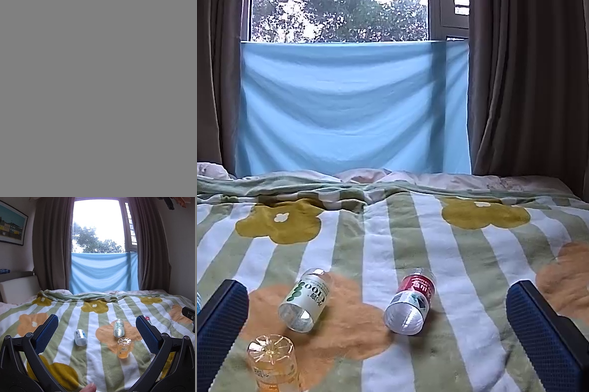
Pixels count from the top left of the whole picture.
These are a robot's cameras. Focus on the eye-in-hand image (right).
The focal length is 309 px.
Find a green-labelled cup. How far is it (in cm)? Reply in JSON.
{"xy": [306, 300], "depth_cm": 45.6}
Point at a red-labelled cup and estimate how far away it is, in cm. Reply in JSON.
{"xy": [411, 302], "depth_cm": 43.1}
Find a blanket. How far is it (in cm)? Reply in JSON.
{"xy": [425, 380], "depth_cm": 34.8}
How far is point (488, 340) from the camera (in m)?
0.410
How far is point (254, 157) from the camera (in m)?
1.373
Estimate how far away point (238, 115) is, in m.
1.243
